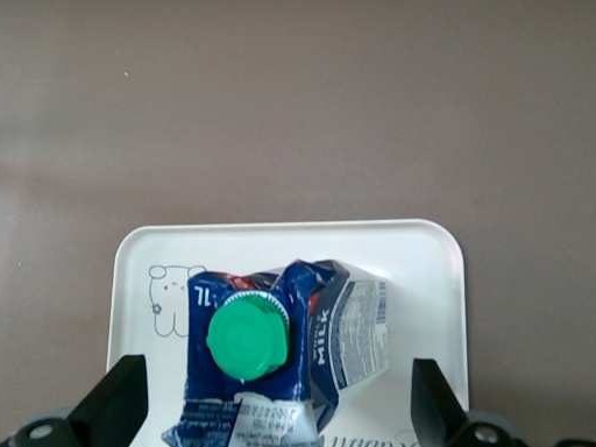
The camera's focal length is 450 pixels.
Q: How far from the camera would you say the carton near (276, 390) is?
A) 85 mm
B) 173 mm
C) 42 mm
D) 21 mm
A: B) 173 mm
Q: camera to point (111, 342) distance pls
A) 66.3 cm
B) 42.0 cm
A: B) 42.0 cm
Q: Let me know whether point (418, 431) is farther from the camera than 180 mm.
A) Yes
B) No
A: B) No
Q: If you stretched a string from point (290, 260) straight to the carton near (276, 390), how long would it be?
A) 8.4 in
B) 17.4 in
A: A) 8.4 in
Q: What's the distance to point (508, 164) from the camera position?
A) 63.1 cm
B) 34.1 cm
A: B) 34.1 cm
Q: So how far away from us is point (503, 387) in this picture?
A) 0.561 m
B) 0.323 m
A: B) 0.323 m
